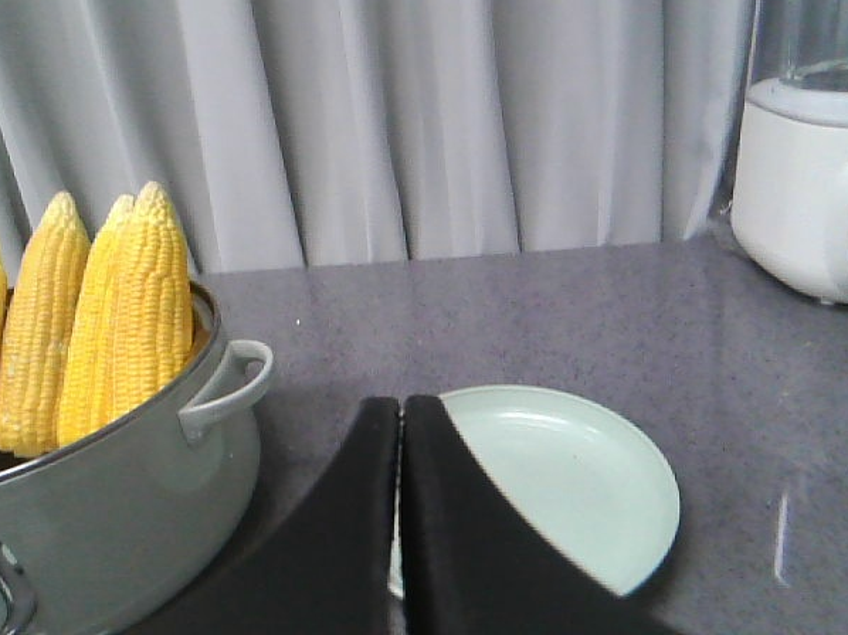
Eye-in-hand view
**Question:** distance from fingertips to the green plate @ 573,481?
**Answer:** roughly 36.0 centimetres

